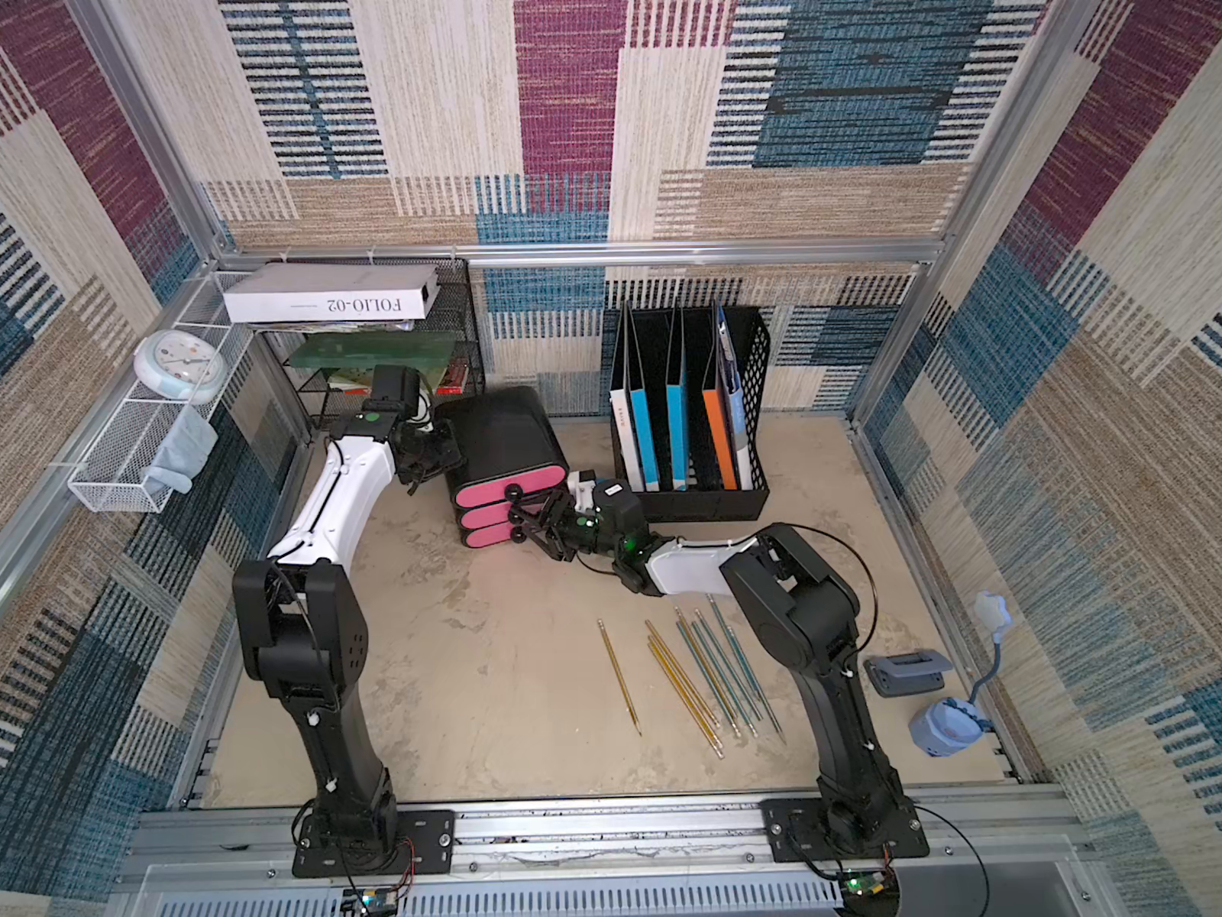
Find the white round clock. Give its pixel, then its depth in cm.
(188, 366), 76.9 cm
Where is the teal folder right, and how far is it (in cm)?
(677, 410), 87.8 cm
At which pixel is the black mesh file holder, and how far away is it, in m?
(682, 437), 0.923 m
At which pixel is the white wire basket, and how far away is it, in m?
(137, 461), 0.716 m
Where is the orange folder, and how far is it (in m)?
(726, 460), 0.970 m
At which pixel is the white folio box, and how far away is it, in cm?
(297, 293), 79.9 cm
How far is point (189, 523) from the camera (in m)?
0.893
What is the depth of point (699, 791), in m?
0.799
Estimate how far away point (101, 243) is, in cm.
72.9
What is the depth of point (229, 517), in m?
0.994
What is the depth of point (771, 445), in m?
1.209
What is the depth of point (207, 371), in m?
0.773
